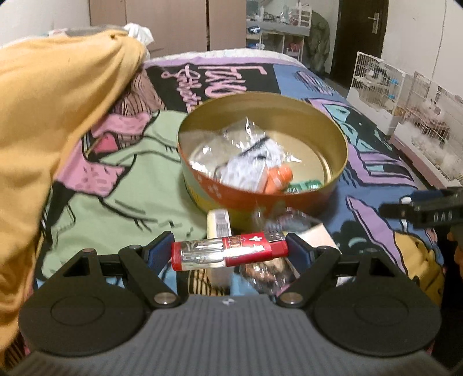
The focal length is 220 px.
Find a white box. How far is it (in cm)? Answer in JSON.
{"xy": [317, 236], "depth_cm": 22.0}
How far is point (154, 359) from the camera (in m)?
0.035
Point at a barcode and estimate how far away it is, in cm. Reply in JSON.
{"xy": [218, 224], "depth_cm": 22.8}
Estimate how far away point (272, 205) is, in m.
0.240
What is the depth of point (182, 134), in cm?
32.3
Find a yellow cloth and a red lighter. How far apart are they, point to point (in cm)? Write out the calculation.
Yellow cloth: at (58, 110), depth ≈ 32.9 cm
Red lighter: at (229, 252), depth ≈ 12.5 cm
Offset in the image plane ≈ 41.1 cm
Depth offset = 32.9 − 12.5 = 20.4 cm
Distance = √(offset in the image plane² + depth offset²) = √(41.1² + 20.4²) = 45.9 cm
